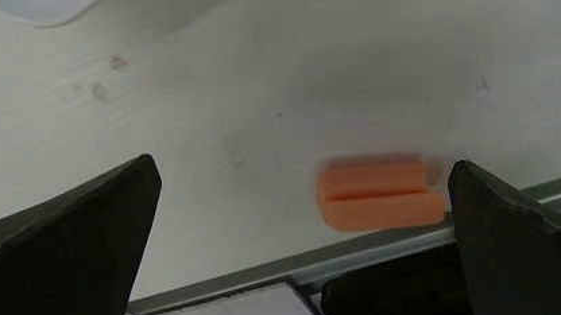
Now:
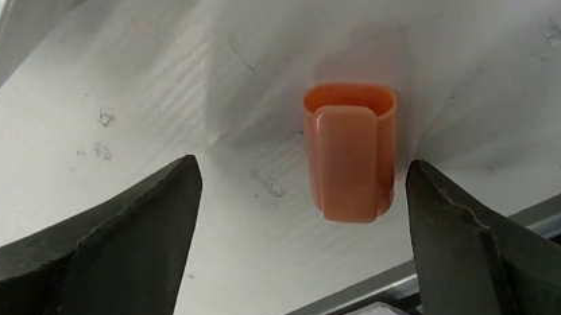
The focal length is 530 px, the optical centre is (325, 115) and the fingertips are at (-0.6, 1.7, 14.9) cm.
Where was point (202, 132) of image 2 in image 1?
[199, 96]
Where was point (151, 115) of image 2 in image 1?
[160, 69]
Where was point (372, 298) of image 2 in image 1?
[280, 278]
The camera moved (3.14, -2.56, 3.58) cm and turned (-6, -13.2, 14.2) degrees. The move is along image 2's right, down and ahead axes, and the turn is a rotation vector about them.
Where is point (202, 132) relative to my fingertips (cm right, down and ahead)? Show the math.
Match in image 1: (199, 96)
Lens distortion: small
Without the rotation = (199, 96) rotated by (6, 13.2, -14.2) degrees = (314, 58)
Shift in x = 314 - 202 = 112 px
Pixels from centre = 314 - 325 = -11 px
Depth = (focal length × move right - pixels from centre × move ahead) / shift = (530 × 3.14 - (-11) × 3.58) / 112 = (1664.2 - (-39.38)) / 112 = 1703.58 / 112 = 15.2 cm
Right of the camera = (x - centre x) × depth / focal length = (202 - 325) × 15.2 / 530 = -3.5 cm
Down from the camera = (y - centre y) × depth / focal length = (132 - 115) × 15.2 / 530 = 0.5 cm
Offset = (right, down, depth) - fingertips = (-3.5, 0.5, 15.2) - (-0.6, 1.7, 14.9) = (-2.9, -1.2, 0.3) cm
Between the fingers? maybe
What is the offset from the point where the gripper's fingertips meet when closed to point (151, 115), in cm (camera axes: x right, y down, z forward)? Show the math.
Match in image 1: (160, 69)
Lens distortion: small
Without the rotation = (160, 69) rotated by (6, 13.2, -14.2) degrees = (272, 42)
Shift in x = 272 - 151 = 121 px
Pixels from centre = 272 - 325 = -53 px
Depth = (focal length × move right - pixels from centre × move ahead) / shift = (530 × 3.14 - (-53) × 3.58) / 121 = (1664.2 - (-189.74)) / 121 = 1853.94 / 121 = 15.3 cm
Right of the camera = (x - centre x) × depth / focal length = (151 - 325) × 15.3 / 530 = -5.0 cm
Down from the camera = (y - centre y) × depth / focal length = (115 - 115) × 15.3 / 530 = 0.0 cm
Offset = (right, down, depth) - fingertips = (-5.0, 0.0, 15.3) - (-0.6, 1.7, 14.9) = (-4.4, -1.7, 0.4) cm
Between the fingers? maybe
